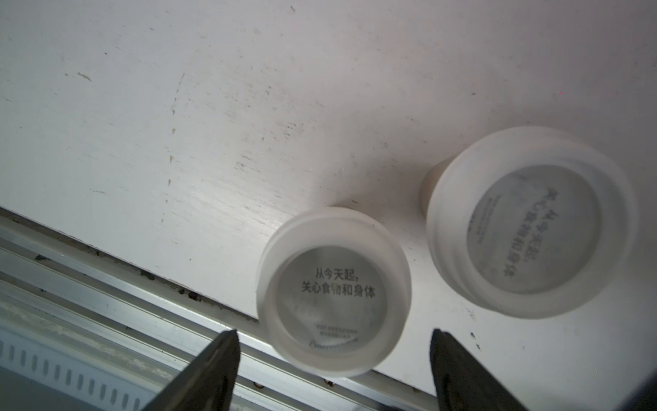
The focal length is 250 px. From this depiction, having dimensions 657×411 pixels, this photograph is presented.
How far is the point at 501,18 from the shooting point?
0.14 m

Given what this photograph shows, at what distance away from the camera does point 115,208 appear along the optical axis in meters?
0.19

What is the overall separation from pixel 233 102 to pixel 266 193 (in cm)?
6.0

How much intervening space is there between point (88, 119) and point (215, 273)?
13.7 centimetres

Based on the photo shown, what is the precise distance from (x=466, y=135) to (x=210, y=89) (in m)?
0.17

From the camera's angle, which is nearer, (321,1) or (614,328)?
(321,1)

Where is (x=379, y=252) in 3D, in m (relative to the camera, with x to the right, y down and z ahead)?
(0.021, 0.018, 0.102)

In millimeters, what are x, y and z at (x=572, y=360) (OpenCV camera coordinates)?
(182, 108, 185)

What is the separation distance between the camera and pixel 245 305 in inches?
7.79

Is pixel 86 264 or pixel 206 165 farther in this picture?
pixel 86 264

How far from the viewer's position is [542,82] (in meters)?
0.15

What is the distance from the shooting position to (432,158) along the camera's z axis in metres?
0.16

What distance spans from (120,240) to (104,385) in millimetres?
132

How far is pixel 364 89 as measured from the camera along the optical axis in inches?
6.21

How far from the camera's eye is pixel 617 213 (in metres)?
0.09

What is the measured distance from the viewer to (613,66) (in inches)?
5.70

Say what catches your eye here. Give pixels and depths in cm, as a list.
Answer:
- table (146, 100): 17.0 cm
- metal rail (70, 275): 20.6 cm
